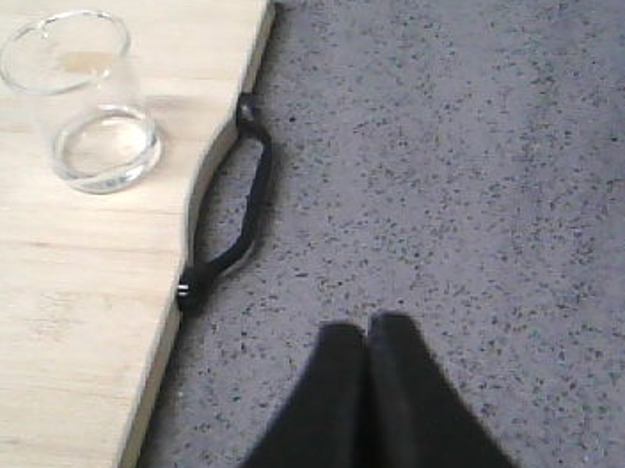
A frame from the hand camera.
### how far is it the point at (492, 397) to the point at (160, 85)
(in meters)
It's about 0.207 m.

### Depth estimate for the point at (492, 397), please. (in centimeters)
The point at (492, 397) sits about 31.0 cm away.

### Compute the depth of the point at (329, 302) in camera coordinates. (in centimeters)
It's 34.2 cm away.

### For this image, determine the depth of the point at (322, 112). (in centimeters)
Estimated at 40.7 cm.

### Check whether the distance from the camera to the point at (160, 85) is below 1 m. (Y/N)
Y

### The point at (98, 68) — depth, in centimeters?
Maybe 35.9 cm.

